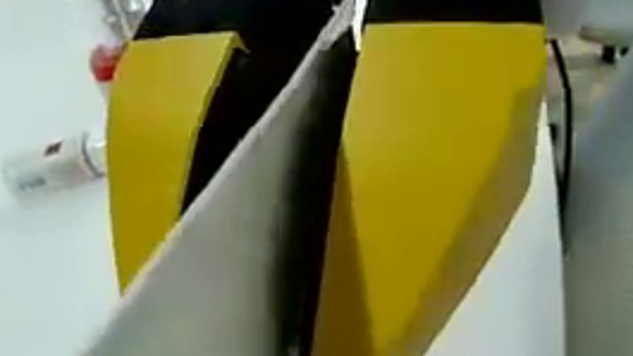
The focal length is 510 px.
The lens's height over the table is 21.2 cm.
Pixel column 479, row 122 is 17.9 cm above the table.
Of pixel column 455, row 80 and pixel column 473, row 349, pixel column 473, row 349 is lower.
